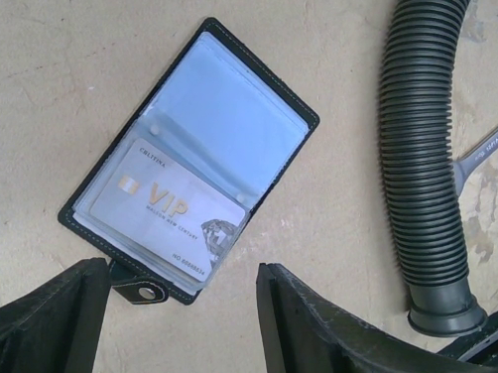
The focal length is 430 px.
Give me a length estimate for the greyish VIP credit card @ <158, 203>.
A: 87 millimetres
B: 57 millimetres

A

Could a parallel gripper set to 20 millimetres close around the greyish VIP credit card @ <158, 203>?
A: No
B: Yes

A

